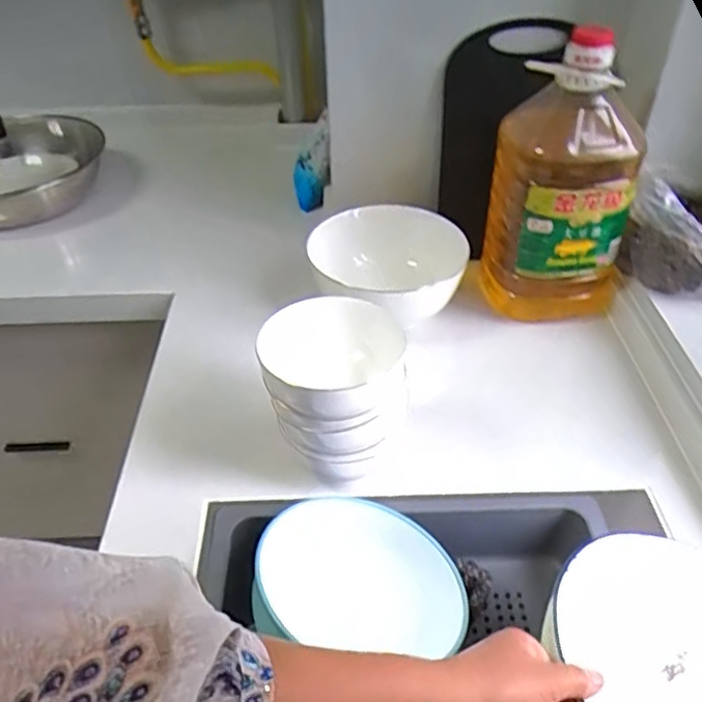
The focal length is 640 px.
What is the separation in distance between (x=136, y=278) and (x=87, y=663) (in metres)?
0.985

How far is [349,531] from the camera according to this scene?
0.632m

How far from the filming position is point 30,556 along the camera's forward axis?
1.080ft

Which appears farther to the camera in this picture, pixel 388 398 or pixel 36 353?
pixel 36 353

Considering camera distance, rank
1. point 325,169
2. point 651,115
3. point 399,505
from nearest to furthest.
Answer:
1. point 399,505
2. point 651,115
3. point 325,169

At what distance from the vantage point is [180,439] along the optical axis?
772mm

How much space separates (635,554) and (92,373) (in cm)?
90.7

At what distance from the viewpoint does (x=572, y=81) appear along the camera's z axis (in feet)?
2.220

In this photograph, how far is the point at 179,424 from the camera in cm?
77.9

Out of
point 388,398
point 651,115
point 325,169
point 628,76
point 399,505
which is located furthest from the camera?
point 325,169

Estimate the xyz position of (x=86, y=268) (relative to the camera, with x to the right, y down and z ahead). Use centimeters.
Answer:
(-49.6, -15.6, 120.4)

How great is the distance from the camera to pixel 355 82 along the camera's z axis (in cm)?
90.7

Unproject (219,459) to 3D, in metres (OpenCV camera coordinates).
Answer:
(-0.159, 0.132, 0.778)

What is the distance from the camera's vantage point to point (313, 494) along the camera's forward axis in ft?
2.148

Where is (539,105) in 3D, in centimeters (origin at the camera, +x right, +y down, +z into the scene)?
(21.1, -27.5, 72.0)

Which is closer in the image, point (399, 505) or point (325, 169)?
point (399, 505)

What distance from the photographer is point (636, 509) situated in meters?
0.655

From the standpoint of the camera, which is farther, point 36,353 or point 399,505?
point 36,353

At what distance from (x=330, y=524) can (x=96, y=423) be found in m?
0.756

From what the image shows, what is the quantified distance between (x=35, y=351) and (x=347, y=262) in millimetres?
549

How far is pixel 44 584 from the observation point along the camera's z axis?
32.4cm

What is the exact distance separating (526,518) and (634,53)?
1.984 feet

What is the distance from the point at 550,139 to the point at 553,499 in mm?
389
